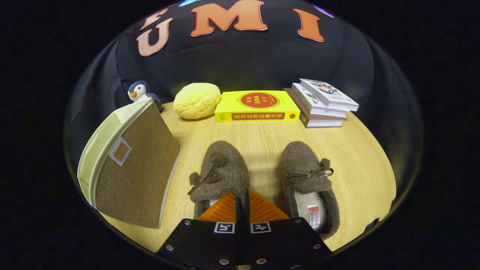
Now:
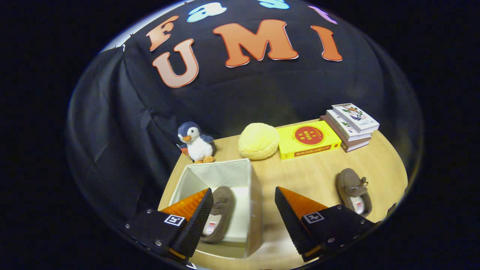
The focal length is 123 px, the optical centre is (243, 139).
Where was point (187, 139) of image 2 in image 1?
[133, 95]
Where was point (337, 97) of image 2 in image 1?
[312, 75]
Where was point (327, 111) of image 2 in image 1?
[293, 84]
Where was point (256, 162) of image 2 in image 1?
[188, 123]
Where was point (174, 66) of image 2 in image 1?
[150, 39]
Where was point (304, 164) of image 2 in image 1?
[242, 129]
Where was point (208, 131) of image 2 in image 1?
[166, 97]
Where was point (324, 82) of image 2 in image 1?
[295, 56]
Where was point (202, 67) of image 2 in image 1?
[171, 38]
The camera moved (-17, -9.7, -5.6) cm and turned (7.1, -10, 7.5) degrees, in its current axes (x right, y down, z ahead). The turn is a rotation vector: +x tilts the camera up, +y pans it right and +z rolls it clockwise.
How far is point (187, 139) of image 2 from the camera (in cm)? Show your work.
Same point in image 1: (133, 95)
Lens distortion: too large to triangulate
Depth ≈ 45.9 cm
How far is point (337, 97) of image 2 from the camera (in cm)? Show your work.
Same point in image 1: (312, 75)
Lens distortion: too large to triangulate
Depth ≈ 53.7 cm
